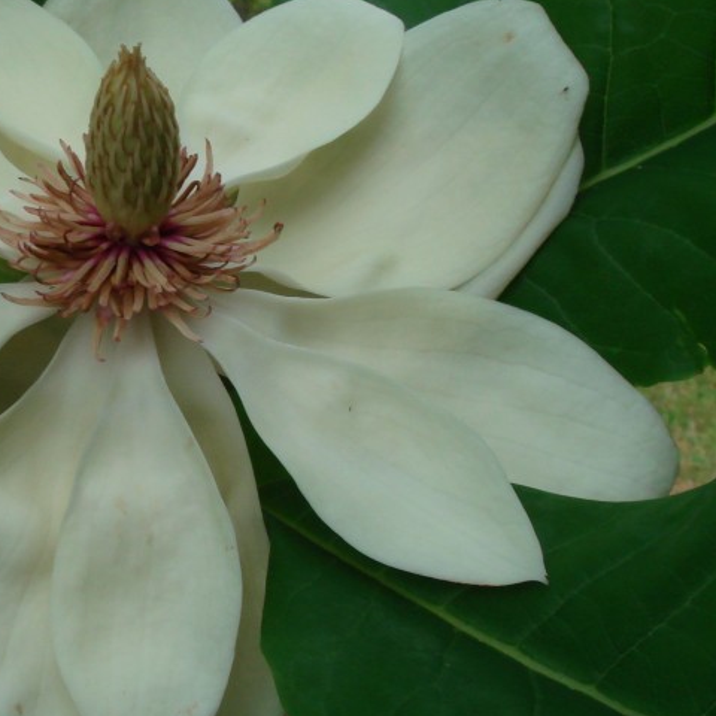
required jaw opening for the green seed cone seen at (x=133, y=145) - 20 mm
the green seed cone seen at (x=133, y=145) estimated length - 41 mm
depth of the white magnolia flower seen at (x=136, y=436) - 389 mm
measured distance the green seed cone seen at (x=133, y=145) to the white magnolia flower seen at (x=136, y=436) - 65 mm
